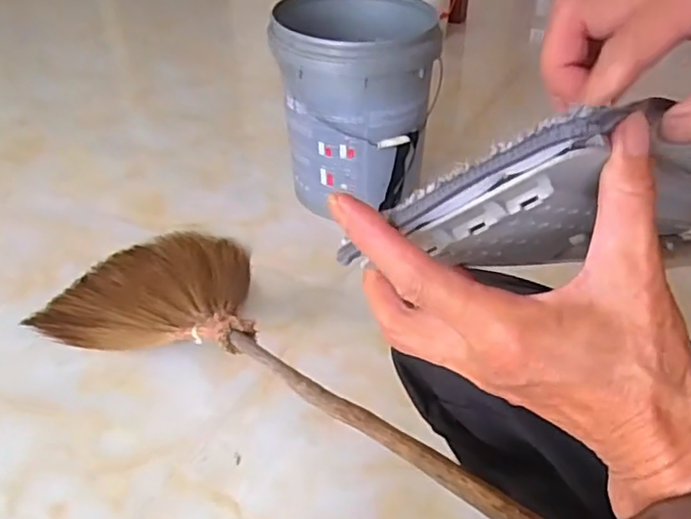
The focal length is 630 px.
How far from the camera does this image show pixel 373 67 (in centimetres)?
109.6

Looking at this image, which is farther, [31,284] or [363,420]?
[31,284]

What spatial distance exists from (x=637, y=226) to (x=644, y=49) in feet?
0.230

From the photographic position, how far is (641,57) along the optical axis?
234 mm

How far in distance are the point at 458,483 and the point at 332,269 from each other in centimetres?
68.3

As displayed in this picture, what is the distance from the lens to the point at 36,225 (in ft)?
4.180

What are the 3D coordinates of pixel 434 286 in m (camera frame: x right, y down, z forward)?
(0.033, 0.010, 0.231)

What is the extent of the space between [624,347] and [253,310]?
0.919 m

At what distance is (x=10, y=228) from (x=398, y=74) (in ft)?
2.587

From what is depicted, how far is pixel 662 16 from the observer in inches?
9.08

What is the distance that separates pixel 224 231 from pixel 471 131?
2.540 feet

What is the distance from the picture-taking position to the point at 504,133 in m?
1.731

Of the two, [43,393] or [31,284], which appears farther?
[31,284]

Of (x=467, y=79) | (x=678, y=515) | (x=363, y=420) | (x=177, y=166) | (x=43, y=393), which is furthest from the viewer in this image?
(x=467, y=79)

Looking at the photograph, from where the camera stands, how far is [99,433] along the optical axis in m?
0.920

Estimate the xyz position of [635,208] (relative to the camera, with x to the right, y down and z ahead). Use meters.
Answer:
(0.105, -0.018, 0.220)

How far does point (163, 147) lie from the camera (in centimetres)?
150.7

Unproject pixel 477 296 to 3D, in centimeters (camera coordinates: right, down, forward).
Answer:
(4.9, 1.4, 23.0)

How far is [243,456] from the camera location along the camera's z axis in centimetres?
88.1

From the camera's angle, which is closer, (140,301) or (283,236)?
(140,301)

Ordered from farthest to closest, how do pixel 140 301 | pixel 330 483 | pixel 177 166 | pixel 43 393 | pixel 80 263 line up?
pixel 177 166 > pixel 80 263 > pixel 140 301 > pixel 43 393 > pixel 330 483

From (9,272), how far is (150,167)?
15.69 inches

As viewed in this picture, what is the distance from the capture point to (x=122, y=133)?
162.8cm
